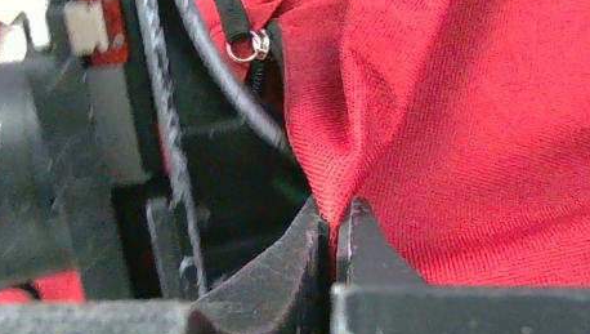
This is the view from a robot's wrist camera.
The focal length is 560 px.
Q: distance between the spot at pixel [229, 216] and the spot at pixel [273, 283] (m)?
Around 0.063 m.

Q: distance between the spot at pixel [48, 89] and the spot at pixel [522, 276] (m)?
Around 0.130 m.

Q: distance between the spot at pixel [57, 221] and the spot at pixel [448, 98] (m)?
Around 0.134 m.

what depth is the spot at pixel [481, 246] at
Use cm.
About 17.5 cm.

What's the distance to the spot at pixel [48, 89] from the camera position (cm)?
11.7 cm.

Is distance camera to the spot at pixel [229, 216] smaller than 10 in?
Yes.

